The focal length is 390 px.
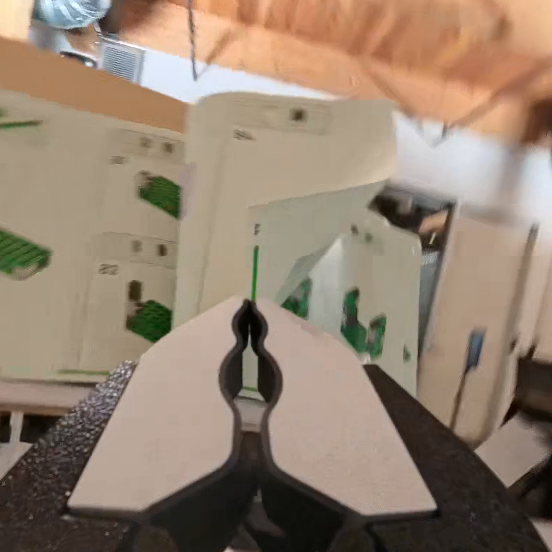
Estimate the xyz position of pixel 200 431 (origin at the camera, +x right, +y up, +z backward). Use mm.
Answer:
(-15, -32, -73)

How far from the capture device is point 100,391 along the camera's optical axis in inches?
3.21

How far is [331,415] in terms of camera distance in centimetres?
7.9

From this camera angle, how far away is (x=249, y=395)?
0.244 meters

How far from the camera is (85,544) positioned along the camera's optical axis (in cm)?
5.1

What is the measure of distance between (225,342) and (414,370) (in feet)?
0.954

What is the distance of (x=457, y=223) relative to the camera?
4314 mm

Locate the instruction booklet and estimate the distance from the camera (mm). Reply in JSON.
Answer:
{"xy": [28, 217], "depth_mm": 224}

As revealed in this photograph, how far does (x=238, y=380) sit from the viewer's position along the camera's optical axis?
0.102 metres

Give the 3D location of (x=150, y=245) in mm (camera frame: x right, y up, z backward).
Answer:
(-81, 16, -245)

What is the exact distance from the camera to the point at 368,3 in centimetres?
344.6

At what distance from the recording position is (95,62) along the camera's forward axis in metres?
3.634
